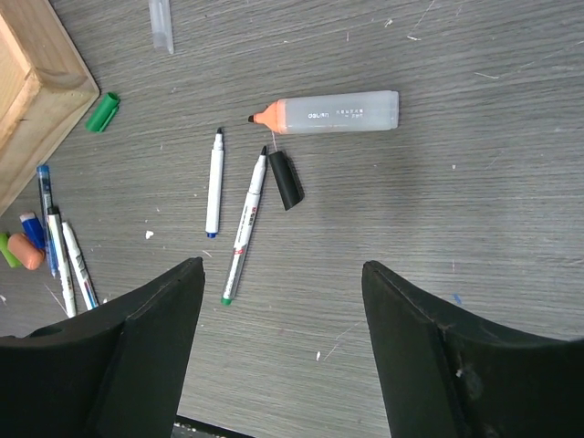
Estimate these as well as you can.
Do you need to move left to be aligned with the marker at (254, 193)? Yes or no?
yes
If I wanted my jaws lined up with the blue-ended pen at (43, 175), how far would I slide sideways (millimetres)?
left 248
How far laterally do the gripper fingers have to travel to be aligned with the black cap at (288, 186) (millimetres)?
right 3
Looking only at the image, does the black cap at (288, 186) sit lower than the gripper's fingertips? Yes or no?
no
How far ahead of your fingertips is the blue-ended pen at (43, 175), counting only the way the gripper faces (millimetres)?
188
